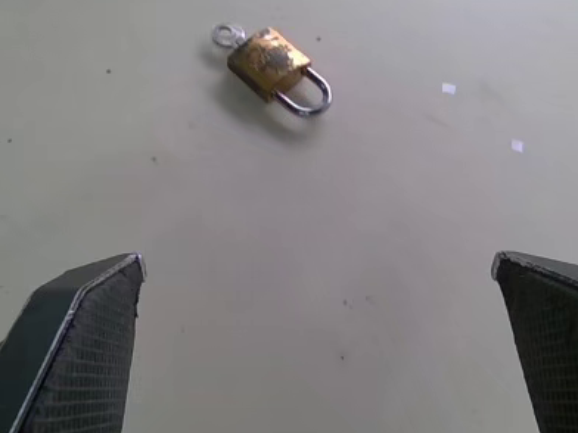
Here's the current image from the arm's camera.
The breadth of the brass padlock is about 0.8 in.
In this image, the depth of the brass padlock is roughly 8.1 in.
